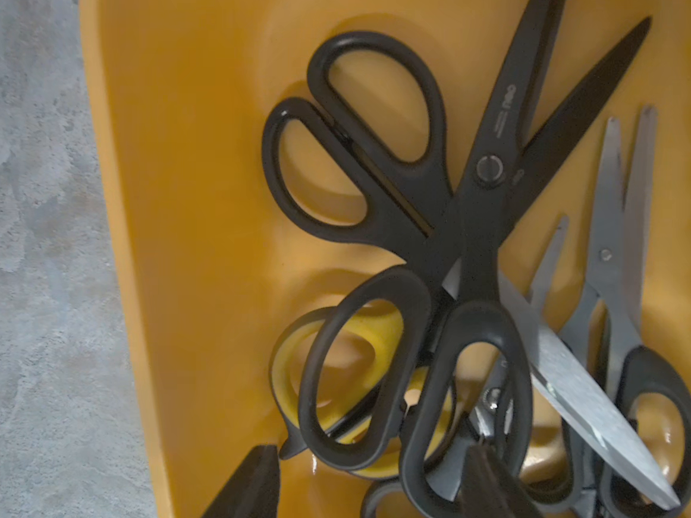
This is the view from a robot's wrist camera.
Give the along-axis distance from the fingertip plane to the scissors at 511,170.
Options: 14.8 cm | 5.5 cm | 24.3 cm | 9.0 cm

5.5 cm

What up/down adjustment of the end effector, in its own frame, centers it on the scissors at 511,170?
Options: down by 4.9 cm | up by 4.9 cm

up by 4.9 cm

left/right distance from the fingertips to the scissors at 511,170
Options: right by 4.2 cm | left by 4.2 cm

right by 4.2 cm

